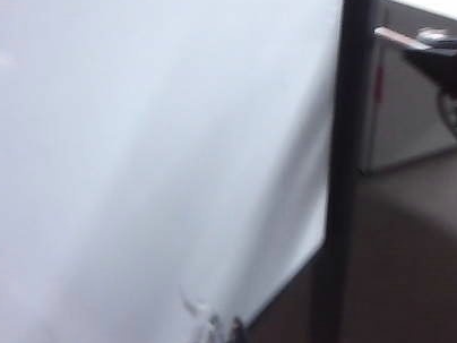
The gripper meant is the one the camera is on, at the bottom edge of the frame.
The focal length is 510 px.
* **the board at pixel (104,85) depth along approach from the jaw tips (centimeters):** 17
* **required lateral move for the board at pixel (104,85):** left
